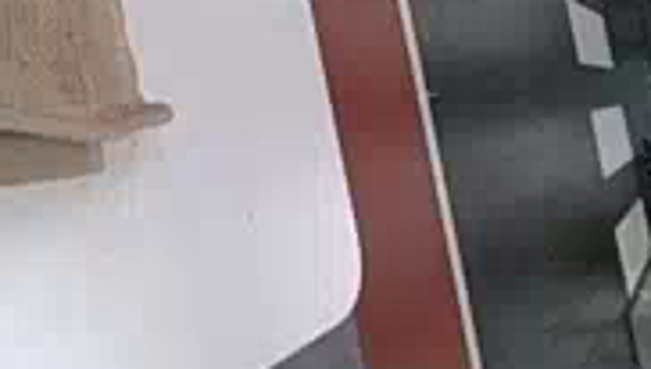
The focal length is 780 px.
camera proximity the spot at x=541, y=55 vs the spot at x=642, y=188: the spot at x=541, y=55
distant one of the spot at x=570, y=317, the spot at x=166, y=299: the spot at x=570, y=317
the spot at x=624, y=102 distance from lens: 8.06 m
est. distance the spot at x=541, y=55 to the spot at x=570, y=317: 1.68 m
